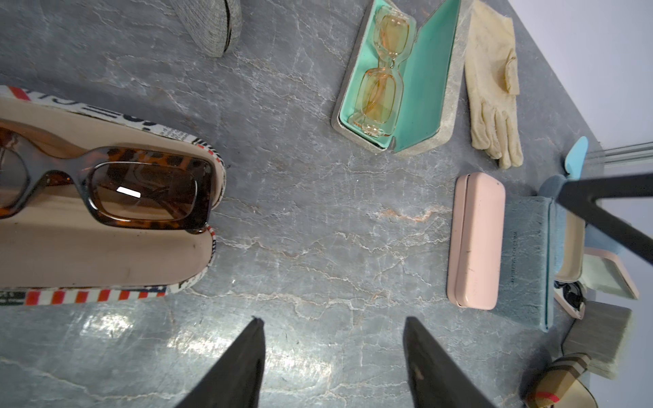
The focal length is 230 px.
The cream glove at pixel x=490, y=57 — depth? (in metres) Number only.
0.376
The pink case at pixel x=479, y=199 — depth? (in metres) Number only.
0.292
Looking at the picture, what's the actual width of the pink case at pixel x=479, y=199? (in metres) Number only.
0.069
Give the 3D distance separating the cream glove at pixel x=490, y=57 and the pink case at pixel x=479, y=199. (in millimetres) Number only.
246
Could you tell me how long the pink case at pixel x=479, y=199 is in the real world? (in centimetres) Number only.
15.8
